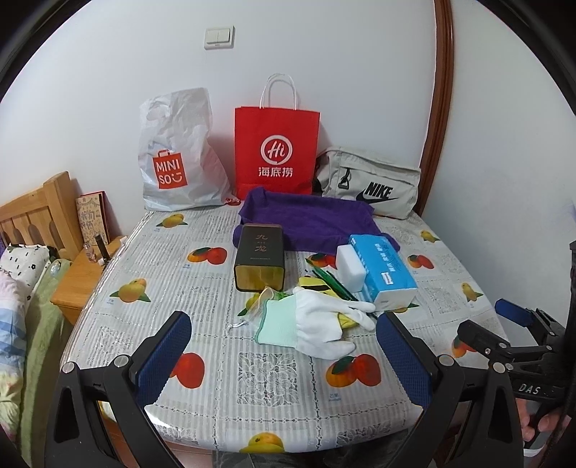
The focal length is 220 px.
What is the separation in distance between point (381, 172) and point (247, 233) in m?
0.462

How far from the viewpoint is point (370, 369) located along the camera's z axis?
0.877ft

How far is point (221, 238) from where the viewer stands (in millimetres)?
485

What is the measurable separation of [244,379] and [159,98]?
1.860 ft

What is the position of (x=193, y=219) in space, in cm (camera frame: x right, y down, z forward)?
(-23.6, -7.9, 53.8)

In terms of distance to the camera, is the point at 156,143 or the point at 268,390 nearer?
the point at 268,390

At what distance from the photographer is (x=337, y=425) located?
20.3cm

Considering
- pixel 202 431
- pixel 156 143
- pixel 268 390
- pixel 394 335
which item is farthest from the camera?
pixel 156 143

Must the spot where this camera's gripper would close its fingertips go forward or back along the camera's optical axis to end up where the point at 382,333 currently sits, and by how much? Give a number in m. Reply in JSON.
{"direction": "back", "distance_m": 0.030}

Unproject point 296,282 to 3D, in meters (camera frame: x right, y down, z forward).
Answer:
(0.021, 0.059, 0.401)

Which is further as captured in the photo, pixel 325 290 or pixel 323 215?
pixel 323 215

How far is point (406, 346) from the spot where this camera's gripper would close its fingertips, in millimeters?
75

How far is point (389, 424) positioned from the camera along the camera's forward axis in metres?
0.199

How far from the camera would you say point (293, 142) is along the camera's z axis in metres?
0.551

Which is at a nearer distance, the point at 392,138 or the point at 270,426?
the point at 270,426

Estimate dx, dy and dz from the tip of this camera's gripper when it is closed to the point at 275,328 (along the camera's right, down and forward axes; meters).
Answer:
(-0.012, 0.073, 0.162)

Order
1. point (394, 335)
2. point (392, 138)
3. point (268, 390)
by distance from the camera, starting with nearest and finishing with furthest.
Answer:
point (394, 335) → point (268, 390) → point (392, 138)

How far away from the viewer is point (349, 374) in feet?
0.864

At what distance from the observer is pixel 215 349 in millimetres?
279

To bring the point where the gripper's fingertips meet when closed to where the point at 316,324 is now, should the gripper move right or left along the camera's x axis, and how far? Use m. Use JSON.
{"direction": "right", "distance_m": 0.042}

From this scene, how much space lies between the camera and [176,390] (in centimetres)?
21.8

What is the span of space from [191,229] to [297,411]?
1.463ft

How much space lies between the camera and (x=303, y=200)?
61.8 centimetres

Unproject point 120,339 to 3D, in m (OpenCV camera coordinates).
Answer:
(-0.253, 0.139, 0.252)

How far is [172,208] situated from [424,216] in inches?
37.43

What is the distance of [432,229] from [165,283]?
93.3 centimetres

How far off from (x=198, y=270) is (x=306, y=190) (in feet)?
1.314
